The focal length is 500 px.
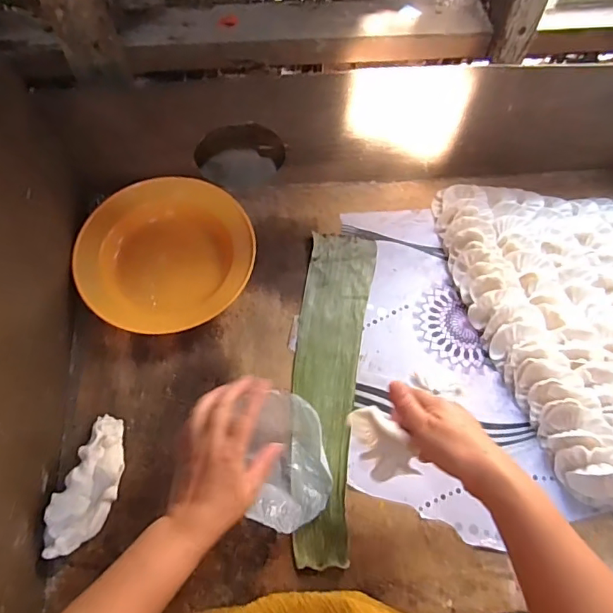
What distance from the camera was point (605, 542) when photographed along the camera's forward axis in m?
0.527

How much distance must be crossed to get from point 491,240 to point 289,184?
29.0cm

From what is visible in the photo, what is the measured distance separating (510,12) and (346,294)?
0.385 m

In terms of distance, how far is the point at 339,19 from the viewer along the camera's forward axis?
62.9 cm

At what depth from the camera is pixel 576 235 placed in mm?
644

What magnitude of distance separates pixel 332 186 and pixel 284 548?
47.5 centimetres

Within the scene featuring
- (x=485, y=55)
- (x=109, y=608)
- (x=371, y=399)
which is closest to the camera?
(x=109, y=608)

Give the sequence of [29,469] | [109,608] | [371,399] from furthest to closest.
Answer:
[371,399]
[29,469]
[109,608]

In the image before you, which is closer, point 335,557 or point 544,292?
point 335,557

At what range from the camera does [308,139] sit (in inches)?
25.09

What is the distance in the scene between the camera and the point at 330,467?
545mm

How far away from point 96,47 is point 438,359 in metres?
0.532

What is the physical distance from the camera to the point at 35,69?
0.614m

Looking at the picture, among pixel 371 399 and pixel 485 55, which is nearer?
pixel 371 399

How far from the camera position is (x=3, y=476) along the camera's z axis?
43.9cm

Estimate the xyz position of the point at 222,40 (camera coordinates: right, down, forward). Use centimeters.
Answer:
(-10.5, -33.3, 61.9)

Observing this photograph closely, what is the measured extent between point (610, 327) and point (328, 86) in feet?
1.452

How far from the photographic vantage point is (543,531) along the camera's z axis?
1.167 feet

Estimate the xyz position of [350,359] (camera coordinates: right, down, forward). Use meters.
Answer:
(0.053, 0.065, 0.600)

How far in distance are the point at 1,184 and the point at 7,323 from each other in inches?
5.17

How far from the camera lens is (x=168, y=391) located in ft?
1.910

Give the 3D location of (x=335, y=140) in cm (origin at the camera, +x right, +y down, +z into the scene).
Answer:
(3.7, -21.5, 64.3)

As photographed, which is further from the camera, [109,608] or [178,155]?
[178,155]
